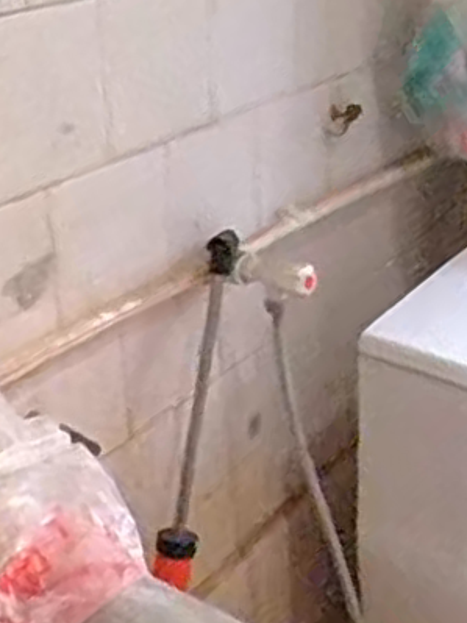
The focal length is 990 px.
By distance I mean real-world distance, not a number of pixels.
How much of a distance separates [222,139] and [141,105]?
118 millimetres

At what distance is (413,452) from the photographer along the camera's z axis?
1.084 m

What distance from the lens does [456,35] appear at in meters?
1.063

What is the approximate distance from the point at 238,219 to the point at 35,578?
539 millimetres

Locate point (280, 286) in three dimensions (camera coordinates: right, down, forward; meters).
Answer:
(0.047, -0.025, 1.000)

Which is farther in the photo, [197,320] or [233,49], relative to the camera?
[197,320]

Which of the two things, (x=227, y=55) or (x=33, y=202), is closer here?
(x=33, y=202)

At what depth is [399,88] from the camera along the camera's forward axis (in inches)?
45.21

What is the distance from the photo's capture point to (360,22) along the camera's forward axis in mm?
1101

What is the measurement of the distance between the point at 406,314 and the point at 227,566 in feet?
1.314

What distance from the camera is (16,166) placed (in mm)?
826

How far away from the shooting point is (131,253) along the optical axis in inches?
37.59

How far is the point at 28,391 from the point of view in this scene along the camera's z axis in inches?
35.55

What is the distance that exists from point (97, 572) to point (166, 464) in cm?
49.5

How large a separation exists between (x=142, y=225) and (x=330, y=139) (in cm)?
31.7

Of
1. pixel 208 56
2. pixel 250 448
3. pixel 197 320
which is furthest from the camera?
pixel 250 448

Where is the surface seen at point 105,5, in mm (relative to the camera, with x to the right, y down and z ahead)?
(-109, -262, 849)

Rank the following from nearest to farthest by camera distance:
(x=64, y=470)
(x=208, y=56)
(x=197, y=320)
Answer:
(x=64, y=470) → (x=208, y=56) → (x=197, y=320)

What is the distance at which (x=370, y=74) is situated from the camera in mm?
1142

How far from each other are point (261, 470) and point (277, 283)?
31.6 centimetres

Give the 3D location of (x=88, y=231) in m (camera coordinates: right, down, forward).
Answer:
(-0.131, -0.073, 0.913)

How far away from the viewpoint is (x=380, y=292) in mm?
1426
